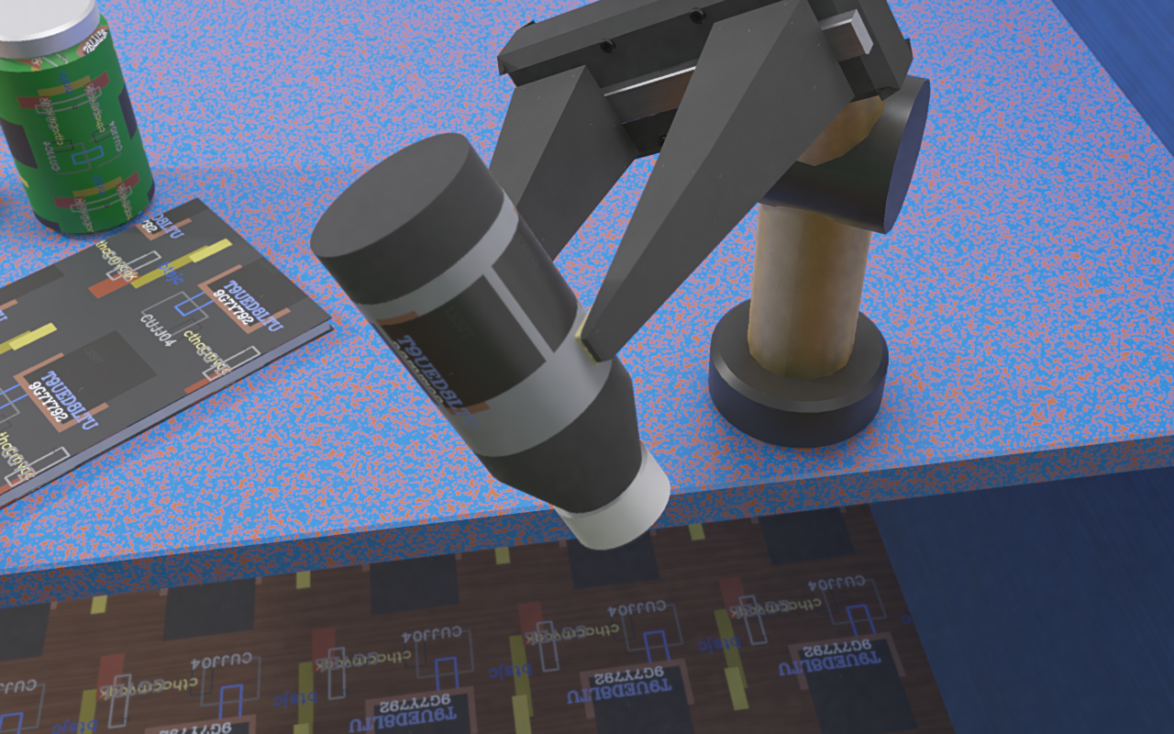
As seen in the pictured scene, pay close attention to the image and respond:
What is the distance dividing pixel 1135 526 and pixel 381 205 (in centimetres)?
84.4

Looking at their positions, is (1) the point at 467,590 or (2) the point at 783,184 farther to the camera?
(1) the point at 467,590

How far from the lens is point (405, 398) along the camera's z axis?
751 millimetres

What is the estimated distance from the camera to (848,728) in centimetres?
147.3

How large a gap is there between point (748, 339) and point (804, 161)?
0.143m

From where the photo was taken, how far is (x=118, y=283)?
2.662 ft

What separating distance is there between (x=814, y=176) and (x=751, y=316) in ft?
0.393

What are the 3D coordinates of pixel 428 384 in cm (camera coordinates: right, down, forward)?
(-3.8, 0.4, 33.0)

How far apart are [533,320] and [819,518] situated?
4.628ft

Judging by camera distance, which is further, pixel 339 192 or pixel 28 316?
pixel 339 192

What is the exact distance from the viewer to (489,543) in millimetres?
707

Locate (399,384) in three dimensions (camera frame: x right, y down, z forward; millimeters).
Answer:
(-105, 10, 759)

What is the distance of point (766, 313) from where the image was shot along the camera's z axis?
0.689 metres

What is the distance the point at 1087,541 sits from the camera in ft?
3.587

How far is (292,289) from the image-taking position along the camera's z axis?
805mm

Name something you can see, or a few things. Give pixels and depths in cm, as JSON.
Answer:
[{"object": "bottle", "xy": [492, 335], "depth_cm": 31.7}]

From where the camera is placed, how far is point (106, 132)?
0.821m

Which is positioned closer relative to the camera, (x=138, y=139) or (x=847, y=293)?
(x=847, y=293)
